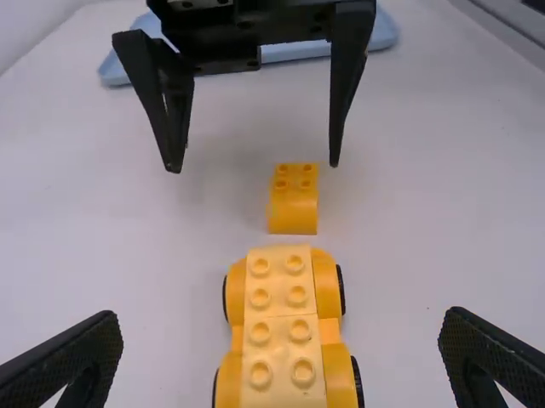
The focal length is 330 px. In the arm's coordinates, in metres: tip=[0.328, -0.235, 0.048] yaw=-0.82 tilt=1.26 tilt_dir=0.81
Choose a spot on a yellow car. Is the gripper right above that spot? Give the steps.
Yellow car: pixel (288, 359)
Going straight down, the gripper lands at: (301, 376)
Offset right in the picture ≈ -0.005 m
Offset up in the picture ≈ 0.006 m
Picture right, in the arm's axes = (cos(yaw), sin(yaw)) = (cos(-0.82), sin(-0.82)) = (0.682, -0.731)
Picture up, in the arm's axes = (-sin(yaw), cos(yaw)) = (0.731, 0.682)
Move = offset right × picture right + offset up × picture up = -0.005 × (0.682, -0.731) + 0.006 × (0.731, 0.682) = (0.001, 0.008) m
Goal = tip + move = (0.328, -0.235) + (0.001, 0.008) = (0.329, -0.227) m
Length of the move = √(0.001² + 0.008²) = 0.008 m
Lined up (within 0.02 m)? 0.008 < 0.02, so yes
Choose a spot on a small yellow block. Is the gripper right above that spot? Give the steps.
Small yellow block: pixel (292, 208)
Going straight down, the gripper lands at: (301, 376)
Offset right in the picture ≈ -0.004 m
Offset up in the picture ≈ 0.107 m
Picture right, in the arm's axes = (cos(yaw), sin(yaw)) = (cos(-0.82), sin(-0.82)) = (0.682, -0.731)
Picture up, in the arm's axes = (-sin(yaw), cos(yaw)) = (0.731, 0.682)
Move = offset right × picture right + offset up × picture up = -0.004 × (0.682, -0.731) + 0.107 × (0.731, 0.682) = (0.075, 0.076) m
Goal = tip + move = (0.328, -0.235) + (0.075, 0.076) = (0.403, -0.159) m
Length of the move = √(0.075² + 0.076²) = 0.107 m
Lined up (within 0.02 m)? 0.107 ≥ 0.02, so no
